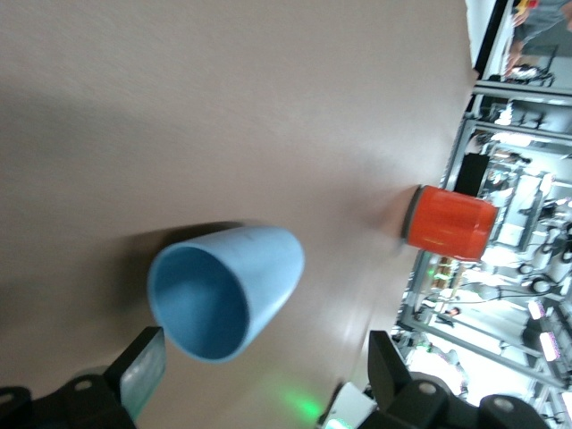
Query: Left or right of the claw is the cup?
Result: left
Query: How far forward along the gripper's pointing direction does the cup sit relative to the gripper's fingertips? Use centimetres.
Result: 9.9
